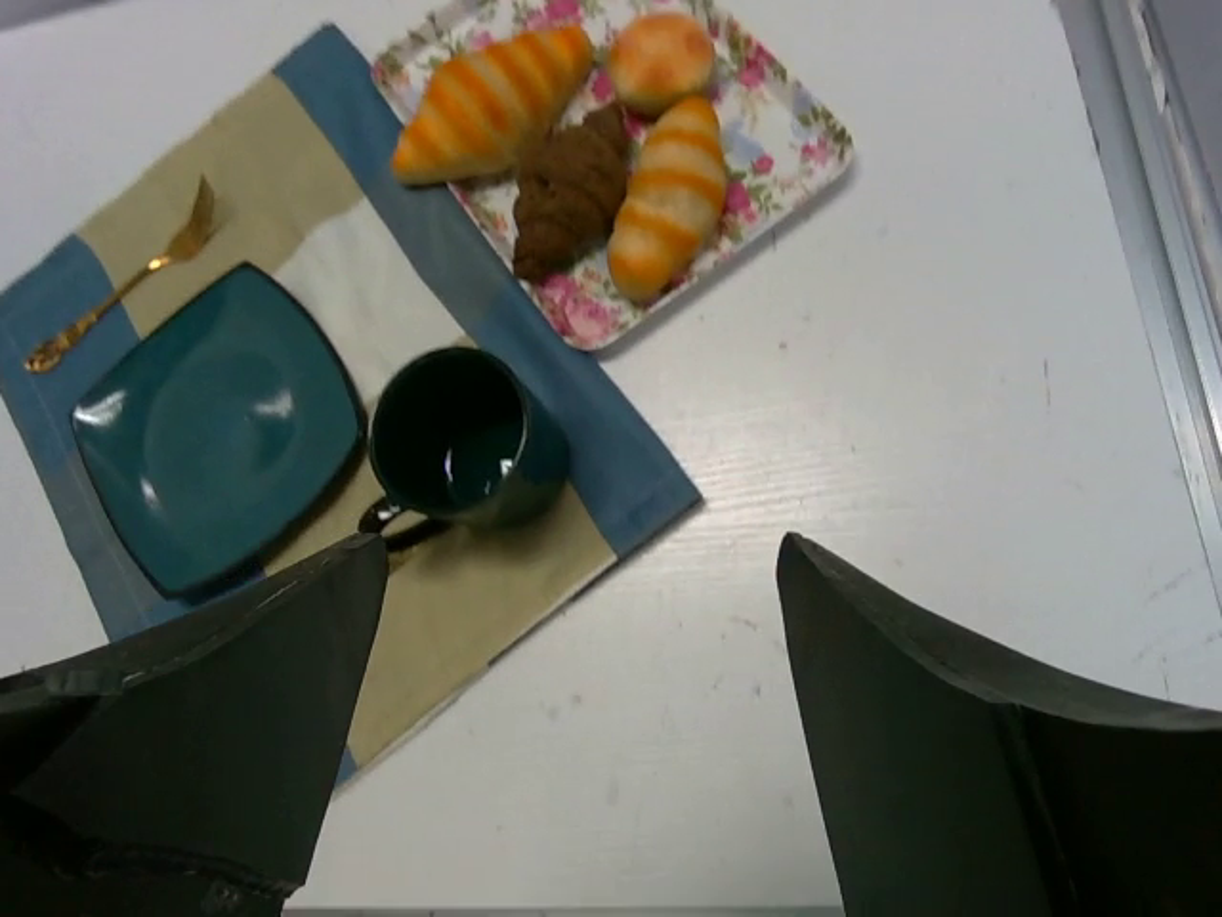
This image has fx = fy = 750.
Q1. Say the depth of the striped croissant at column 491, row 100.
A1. About 0.464 meters from the camera.

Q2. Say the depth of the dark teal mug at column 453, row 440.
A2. About 0.456 meters from the camera.

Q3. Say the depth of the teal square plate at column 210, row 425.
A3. About 0.496 meters from the camera.

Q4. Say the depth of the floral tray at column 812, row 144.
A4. About 0.463 meters from the camera.

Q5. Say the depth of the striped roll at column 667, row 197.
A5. About 0.437 meters from the camera.

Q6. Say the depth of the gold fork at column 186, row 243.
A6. About 0.552 meters from the camera.

